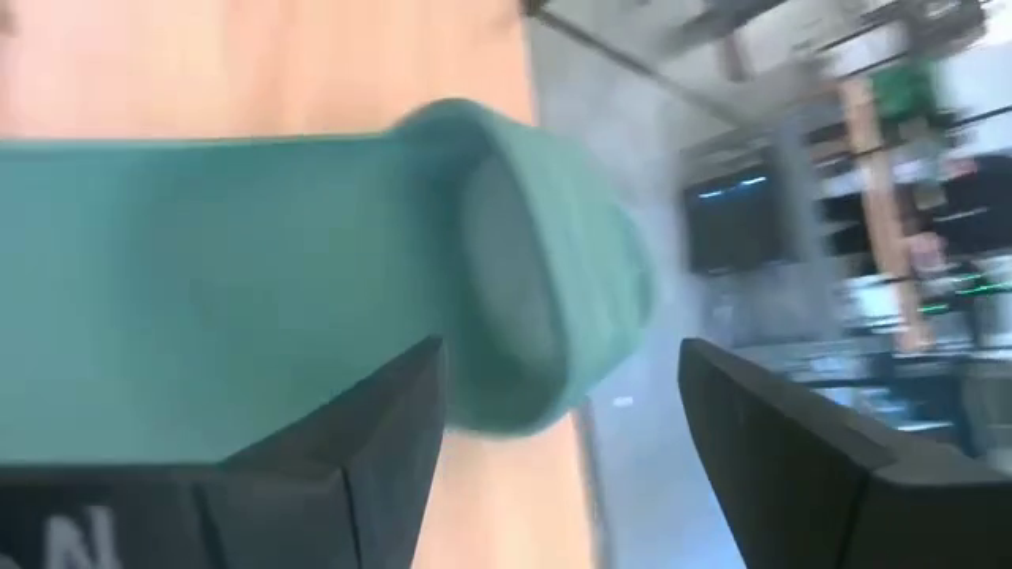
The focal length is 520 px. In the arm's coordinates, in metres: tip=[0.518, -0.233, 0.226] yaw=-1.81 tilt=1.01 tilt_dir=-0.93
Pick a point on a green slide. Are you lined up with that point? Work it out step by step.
Green slide: pixel (230, 269)
Going straight down, the gripper lands at: (359, 405)
Gap right in the picture ≈ -0.046 m
Gap up in the picture ≈ 0.033 m
Picture right, in the arm's axes = (cos(yaw), sin(yaw)) = (cos(-1.81), sin(-1.81)) = (-0.237, -0.972)
Picture up, in the arm's axes = (-sin(yaw), cos(yaw)) = (0.972, -0.237)
Move = gap right · picture right + gap up · picture up = -0.046 · (-0.237, -0.972) + 0.033 · (0.972, -0.237) = (0.043, 0.037) m
Target = tip + move = (0.518, -0.233) + (0.043, 0.037) = (0.561, -0.196) m
Length of the move = √(0.043² + 0.037²) = 0.057 m
Lined up (within 0.02 m)? 0.057 ≥ 0.02, so no
